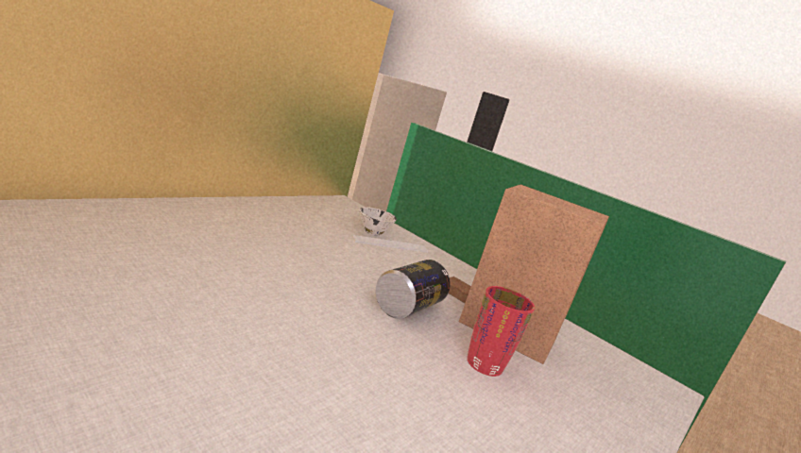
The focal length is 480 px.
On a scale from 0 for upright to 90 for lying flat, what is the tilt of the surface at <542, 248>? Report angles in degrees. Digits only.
0
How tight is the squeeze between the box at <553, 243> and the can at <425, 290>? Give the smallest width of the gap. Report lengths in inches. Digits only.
1.3
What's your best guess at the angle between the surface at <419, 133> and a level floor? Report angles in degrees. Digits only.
90
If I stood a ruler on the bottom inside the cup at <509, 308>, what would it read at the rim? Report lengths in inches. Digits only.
3.9
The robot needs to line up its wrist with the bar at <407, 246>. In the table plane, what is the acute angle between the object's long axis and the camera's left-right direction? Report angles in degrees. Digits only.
18
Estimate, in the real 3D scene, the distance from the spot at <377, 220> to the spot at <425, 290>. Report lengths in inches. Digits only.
12.8
